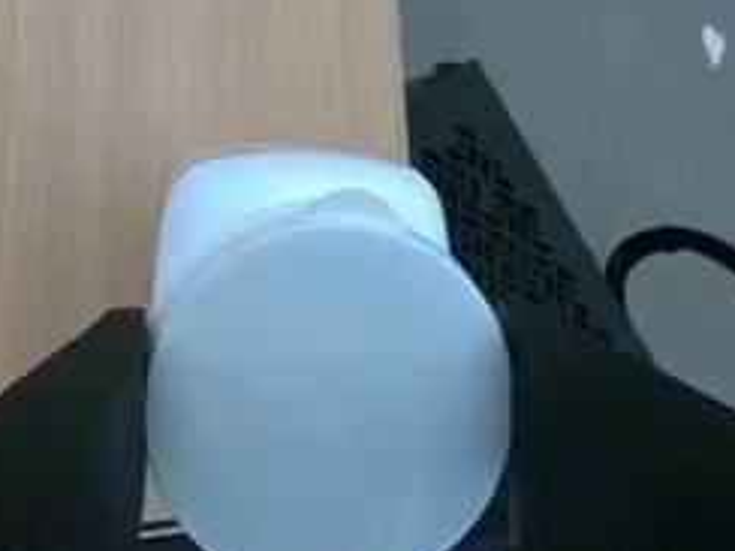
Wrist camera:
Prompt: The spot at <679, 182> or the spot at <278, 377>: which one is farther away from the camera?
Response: spot at <679, 182>

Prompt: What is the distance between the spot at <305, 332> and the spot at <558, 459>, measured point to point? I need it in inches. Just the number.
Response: 1.0

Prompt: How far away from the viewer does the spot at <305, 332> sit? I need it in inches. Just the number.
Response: 3.9

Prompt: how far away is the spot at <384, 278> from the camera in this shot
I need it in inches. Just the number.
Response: 3.9

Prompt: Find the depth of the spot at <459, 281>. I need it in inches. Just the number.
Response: 4.0

